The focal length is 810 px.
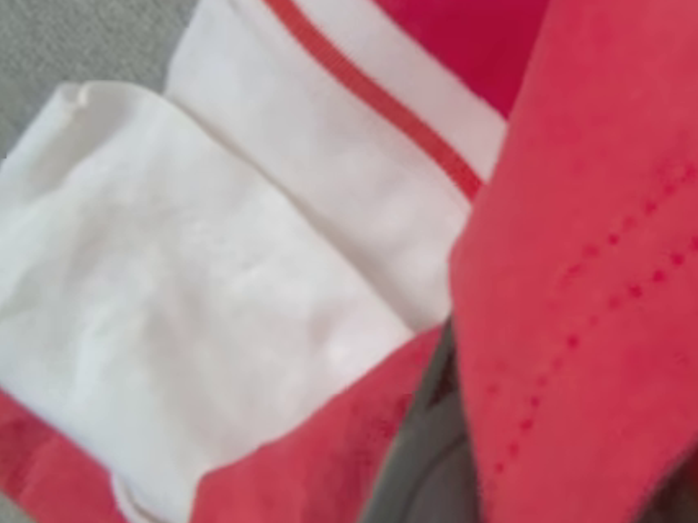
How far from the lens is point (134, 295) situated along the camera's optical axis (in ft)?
0.404

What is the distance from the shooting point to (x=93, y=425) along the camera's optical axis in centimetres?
12.3

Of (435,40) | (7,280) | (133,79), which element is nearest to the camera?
(435,40)

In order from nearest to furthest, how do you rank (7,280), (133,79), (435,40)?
(435,40) < (7,280) < (133,79)

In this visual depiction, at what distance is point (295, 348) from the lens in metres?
0.117

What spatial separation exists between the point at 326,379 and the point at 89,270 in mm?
38

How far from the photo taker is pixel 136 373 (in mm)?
121

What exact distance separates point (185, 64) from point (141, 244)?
2.7 centimetres

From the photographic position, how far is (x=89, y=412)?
0.123 metres

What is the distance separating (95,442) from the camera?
0.124 m

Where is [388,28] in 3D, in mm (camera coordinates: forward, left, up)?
(101, -5, 29)

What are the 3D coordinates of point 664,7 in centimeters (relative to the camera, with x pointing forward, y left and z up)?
(7.7, -3.2, 2.6)

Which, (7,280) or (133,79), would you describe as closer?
(7,280)

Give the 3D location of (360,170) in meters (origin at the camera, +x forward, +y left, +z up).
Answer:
(0.116, -0.002, 0.013)

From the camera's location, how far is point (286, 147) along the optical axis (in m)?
0.119

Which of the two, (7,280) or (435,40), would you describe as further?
(7,280)

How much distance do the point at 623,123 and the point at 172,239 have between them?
0.071 meters

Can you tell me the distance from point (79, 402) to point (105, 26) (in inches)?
3.35

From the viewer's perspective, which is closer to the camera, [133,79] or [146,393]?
[146,393]

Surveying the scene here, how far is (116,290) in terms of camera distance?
0.124 m

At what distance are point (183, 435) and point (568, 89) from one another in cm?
7.2

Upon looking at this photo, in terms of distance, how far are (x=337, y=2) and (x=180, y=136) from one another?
35mm

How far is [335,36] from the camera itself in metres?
0.103
